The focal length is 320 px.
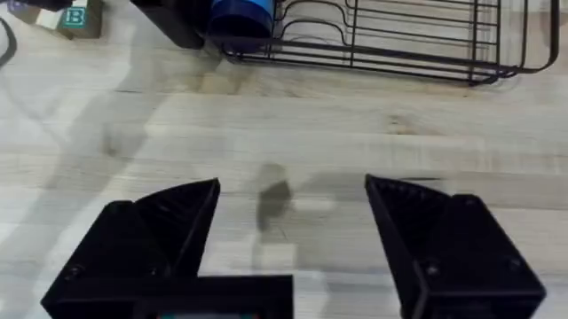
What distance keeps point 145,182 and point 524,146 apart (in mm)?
509

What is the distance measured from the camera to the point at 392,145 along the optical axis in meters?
0.436

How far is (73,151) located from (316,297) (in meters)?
0.376

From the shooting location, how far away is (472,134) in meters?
0.437

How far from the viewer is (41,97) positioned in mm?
448

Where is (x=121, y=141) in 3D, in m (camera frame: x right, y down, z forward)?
(-0.226, -0.018, 0.440)

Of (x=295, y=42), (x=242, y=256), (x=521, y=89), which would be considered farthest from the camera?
(x=521, y=89)

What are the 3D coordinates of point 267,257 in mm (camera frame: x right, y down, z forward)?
(-26, 132, 418)

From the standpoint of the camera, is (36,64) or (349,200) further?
(36,64)

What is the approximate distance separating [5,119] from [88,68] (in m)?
0.129

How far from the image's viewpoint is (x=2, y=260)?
419mm

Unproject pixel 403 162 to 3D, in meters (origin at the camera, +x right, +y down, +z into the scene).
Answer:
(0.154, 0.010, 0.433)

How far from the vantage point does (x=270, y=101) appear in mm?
445

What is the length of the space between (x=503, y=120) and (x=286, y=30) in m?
0.322

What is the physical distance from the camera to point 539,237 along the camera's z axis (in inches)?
16.45

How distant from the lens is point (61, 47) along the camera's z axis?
459mm

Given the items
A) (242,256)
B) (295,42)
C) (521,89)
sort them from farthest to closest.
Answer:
(521,89) > (242,256) > (295,42)

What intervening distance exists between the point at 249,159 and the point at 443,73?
0.292 meters

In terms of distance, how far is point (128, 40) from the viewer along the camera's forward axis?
1.507ft

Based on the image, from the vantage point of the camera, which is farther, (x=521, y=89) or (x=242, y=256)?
(x=521, y=89)

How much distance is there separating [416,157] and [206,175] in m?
0.281

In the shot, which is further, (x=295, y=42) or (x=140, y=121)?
(x=140, y=121)

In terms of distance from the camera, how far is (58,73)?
1.487ft
